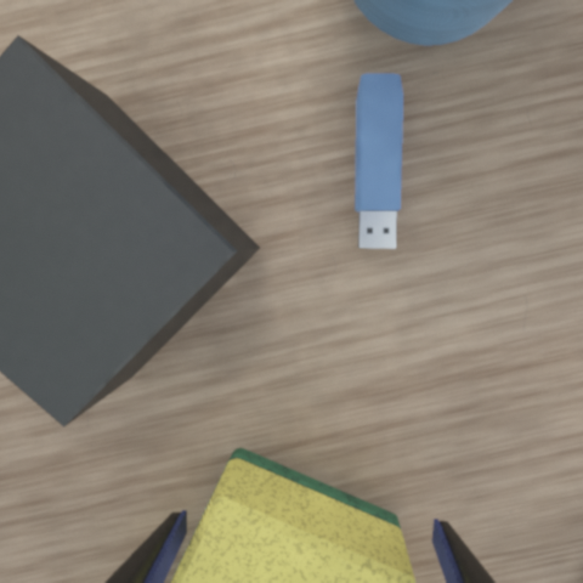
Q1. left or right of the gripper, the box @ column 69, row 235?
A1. Left

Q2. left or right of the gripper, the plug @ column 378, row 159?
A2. Right

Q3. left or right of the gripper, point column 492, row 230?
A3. Right

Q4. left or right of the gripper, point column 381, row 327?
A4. Right

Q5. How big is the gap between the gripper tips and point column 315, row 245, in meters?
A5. 0.091m

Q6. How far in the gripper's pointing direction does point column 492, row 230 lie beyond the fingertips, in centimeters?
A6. 2.1cm

